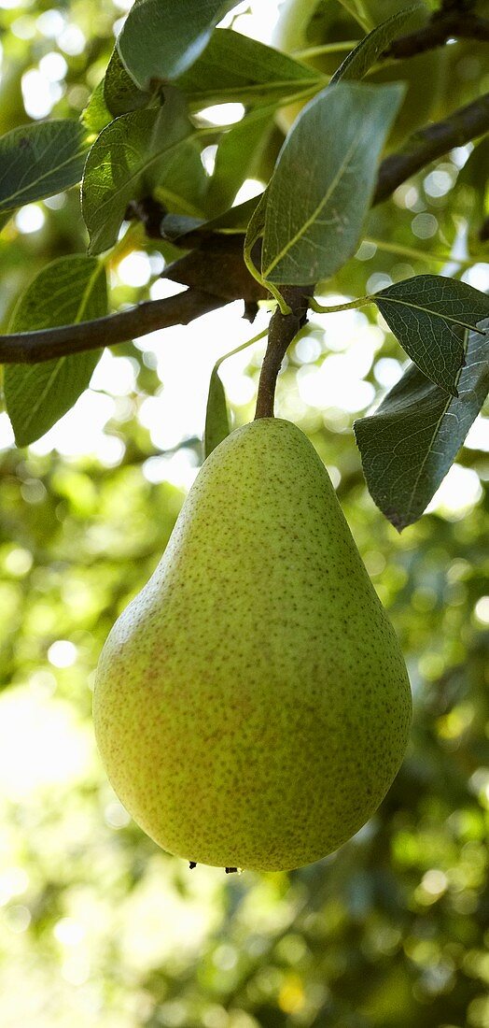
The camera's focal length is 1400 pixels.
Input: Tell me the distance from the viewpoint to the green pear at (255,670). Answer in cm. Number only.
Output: 31.3
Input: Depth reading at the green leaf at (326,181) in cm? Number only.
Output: 27.5
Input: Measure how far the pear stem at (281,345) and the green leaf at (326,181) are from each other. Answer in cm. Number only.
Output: 8.1
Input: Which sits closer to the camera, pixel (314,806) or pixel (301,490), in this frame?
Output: pixel (314,806)
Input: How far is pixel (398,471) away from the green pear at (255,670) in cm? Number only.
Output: 5.9
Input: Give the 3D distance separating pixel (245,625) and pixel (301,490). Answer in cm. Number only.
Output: 5.9
